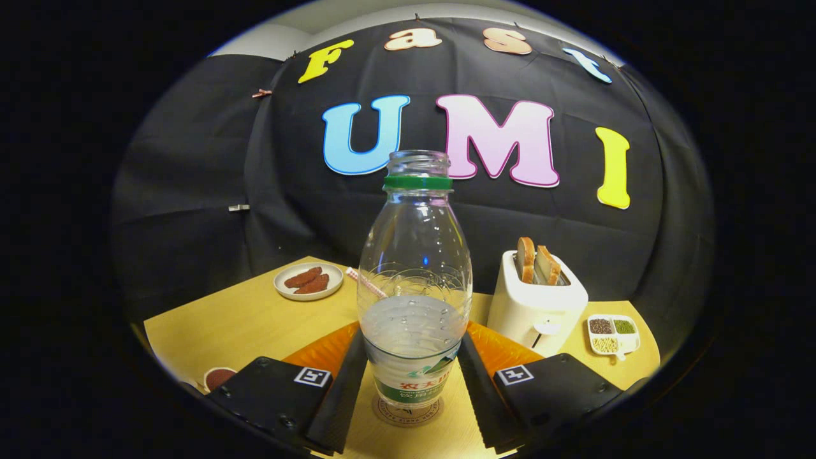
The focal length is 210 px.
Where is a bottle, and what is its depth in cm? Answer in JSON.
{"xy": [415, 275], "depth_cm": 9.0}
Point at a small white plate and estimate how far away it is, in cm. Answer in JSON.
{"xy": [329, 269], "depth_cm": 58.9}
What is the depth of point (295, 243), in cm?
83.0
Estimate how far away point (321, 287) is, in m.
0.491
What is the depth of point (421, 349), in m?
0.093
